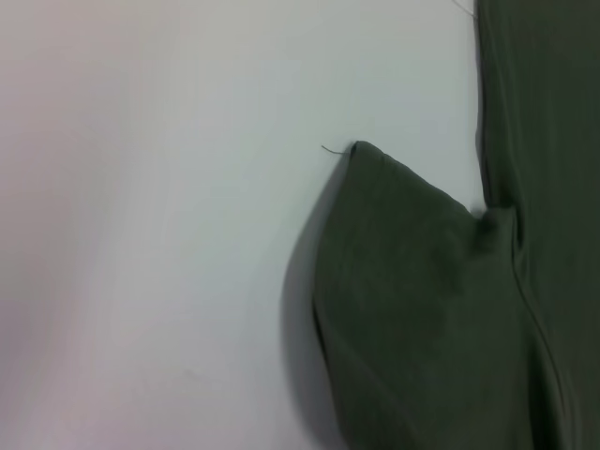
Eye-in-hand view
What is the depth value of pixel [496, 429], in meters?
0.237 meters

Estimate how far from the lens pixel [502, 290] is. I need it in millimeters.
264 millimeters

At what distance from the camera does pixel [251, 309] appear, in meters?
0.195 meters

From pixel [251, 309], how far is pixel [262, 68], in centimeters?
10.4 centimeters

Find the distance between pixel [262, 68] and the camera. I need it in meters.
0.238 meters

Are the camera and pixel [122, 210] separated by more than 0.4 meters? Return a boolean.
false

